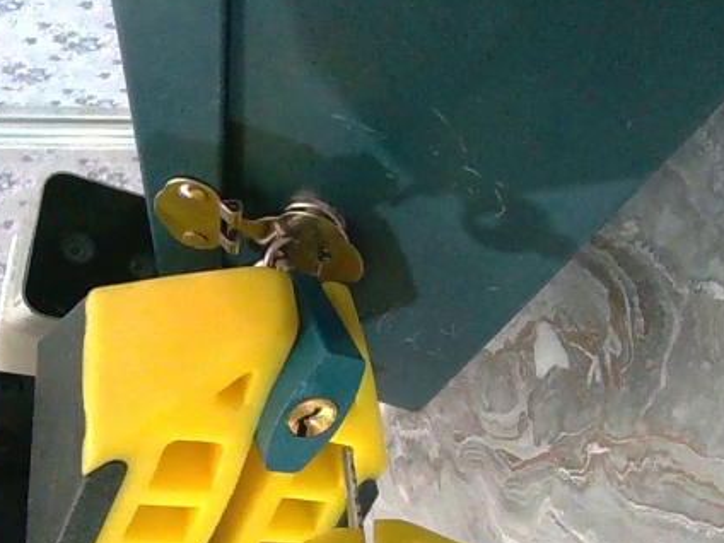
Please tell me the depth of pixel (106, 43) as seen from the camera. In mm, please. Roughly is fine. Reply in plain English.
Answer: 711 millimetres or so.
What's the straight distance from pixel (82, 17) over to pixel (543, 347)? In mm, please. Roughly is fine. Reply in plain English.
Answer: ~630 millimetres
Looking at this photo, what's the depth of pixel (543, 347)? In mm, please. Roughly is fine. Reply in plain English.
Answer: It's about 218 millimetres away.
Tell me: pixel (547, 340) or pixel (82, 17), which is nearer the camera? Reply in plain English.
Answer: pixel (547, 340)
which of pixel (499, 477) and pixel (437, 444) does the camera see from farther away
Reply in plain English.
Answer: Looks like pixel (437, 444).
